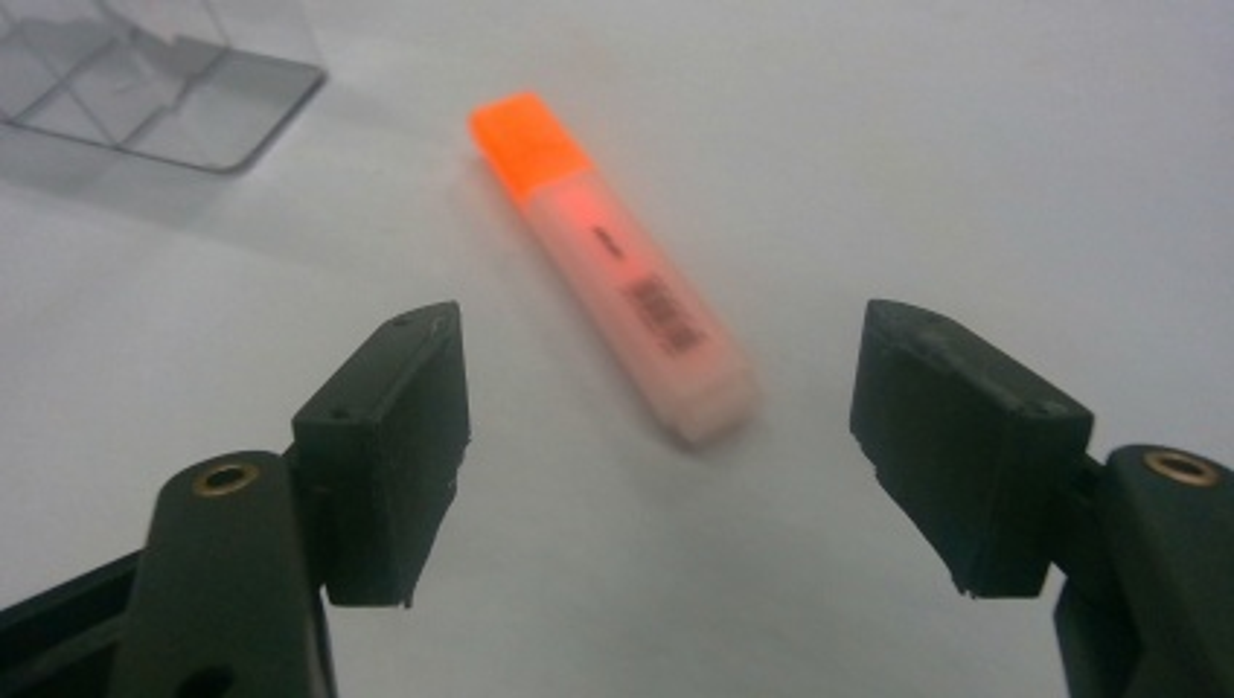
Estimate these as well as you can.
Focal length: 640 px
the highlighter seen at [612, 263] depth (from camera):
6 in
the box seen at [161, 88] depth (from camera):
7 in
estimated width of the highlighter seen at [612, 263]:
1 in
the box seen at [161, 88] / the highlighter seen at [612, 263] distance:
5 in
